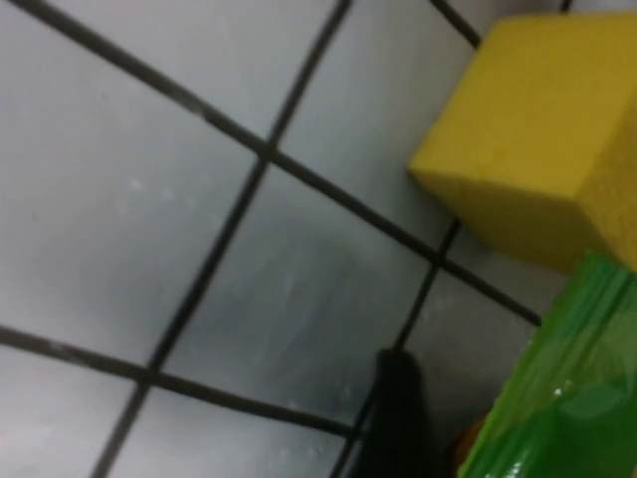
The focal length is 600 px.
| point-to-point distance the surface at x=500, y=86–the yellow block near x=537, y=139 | 1.8cm |
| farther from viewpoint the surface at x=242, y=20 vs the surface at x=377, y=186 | the surface at x=377, y=186 |
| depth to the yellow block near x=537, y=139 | 10.0cm |
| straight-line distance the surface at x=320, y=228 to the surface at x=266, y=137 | 2.0cm |
